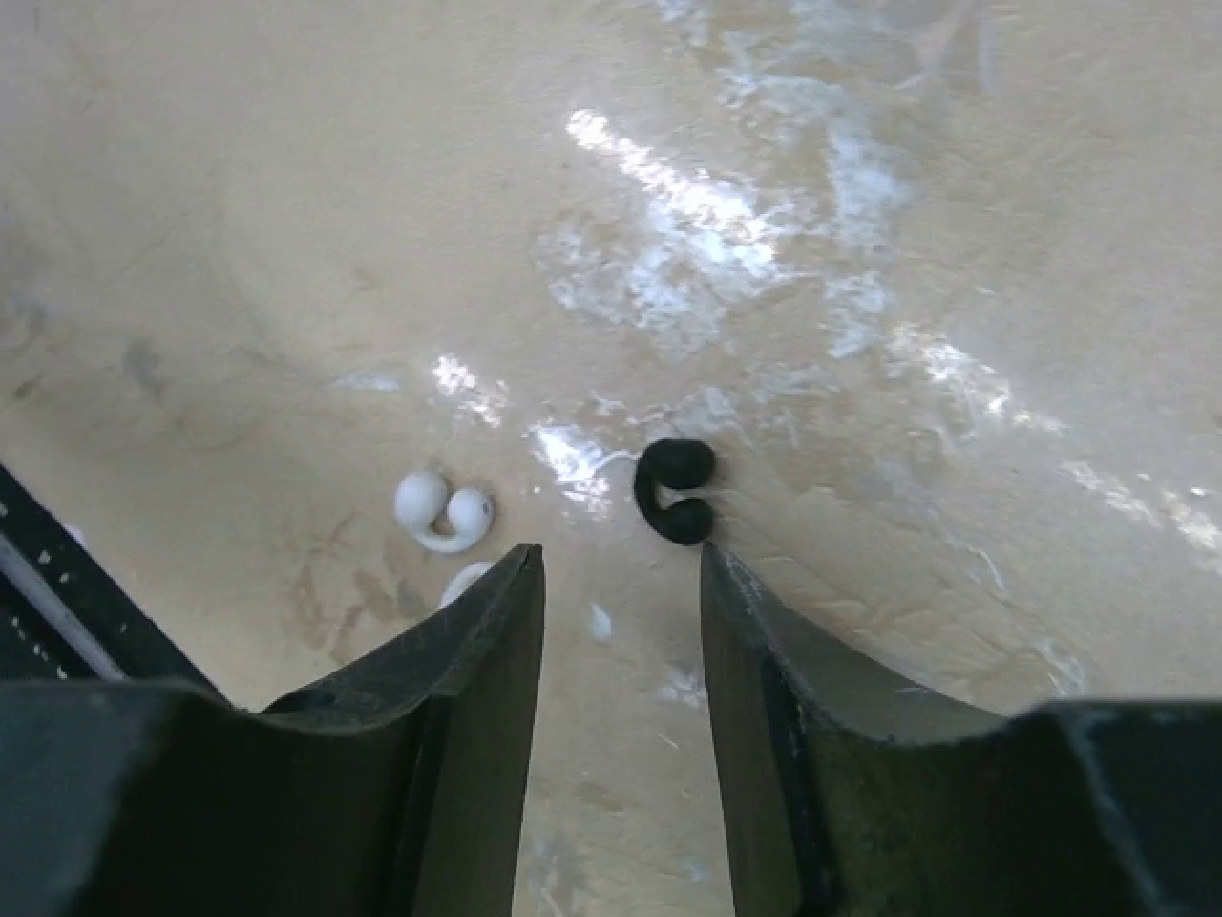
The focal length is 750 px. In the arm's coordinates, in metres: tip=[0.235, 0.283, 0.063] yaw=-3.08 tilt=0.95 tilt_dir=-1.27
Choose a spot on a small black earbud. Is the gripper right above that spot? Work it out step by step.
Small black earbud: pixel (673, 463)
Going straight down, the gripper lands at: (678, 545)
Offset right in the image ≈ -0.001 m
Offset up in the image ≈ 0.021 m
Image right, in the arm's axes = (cos(yaw), sin(yaw)) = (cos(-3.08), sin(-3.08)) = (-0.998, -0.062)
Image up, in the arm's axes = (-sin(yaw), cos(yaw)) = (0.062, -0.998)
Move = offset right · image right + offset up · image up = -0.001 · (-0.998, -0.062) + 0.021 · (0.062, -0.998) = (0.002, -0.021) m
Goal = tip + move = (0.235, 0.283) + (0.002, -0.021) = (0.237, 0.262) m
Length of the move = √(0.002² + (-0.021)²) = 0.021 m
Lined up (within 0.02 m)? 0.021 ≥ 0.02, so no
